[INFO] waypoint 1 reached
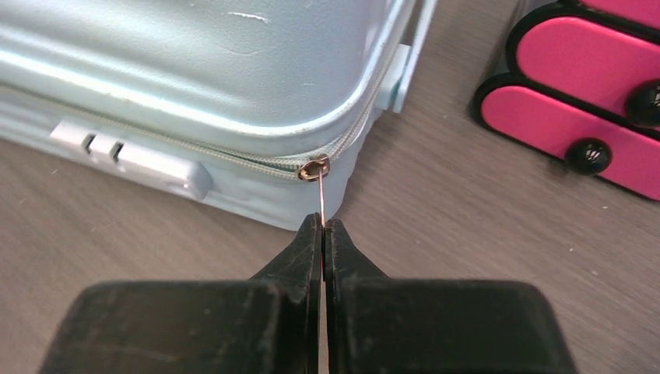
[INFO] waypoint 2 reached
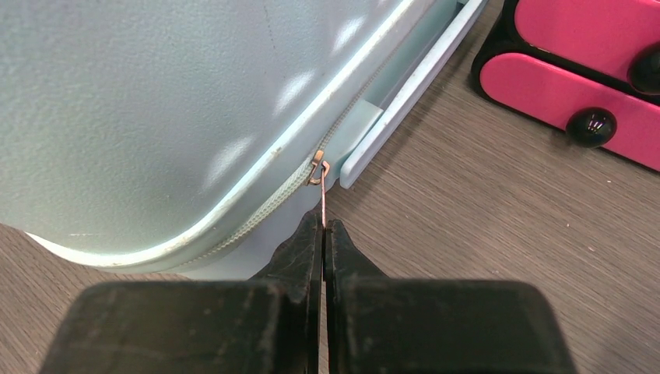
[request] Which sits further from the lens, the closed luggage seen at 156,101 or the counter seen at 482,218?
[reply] The counter.
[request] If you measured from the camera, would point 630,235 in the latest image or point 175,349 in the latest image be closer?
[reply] Point 175,349 in the latest image.
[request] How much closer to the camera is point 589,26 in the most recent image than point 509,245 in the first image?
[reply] 0.052 meters.
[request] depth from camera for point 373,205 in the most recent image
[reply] 0.261 meters.
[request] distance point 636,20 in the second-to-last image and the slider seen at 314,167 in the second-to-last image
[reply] 0.213 meters.
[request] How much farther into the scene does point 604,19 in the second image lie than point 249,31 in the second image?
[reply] 0.112 meters.
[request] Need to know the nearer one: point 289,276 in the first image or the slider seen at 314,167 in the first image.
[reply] Point 289,276 in the first image.
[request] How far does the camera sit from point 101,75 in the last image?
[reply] 0.068 meters.
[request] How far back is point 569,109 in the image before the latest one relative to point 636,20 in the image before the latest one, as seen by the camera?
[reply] 0.058 meters.
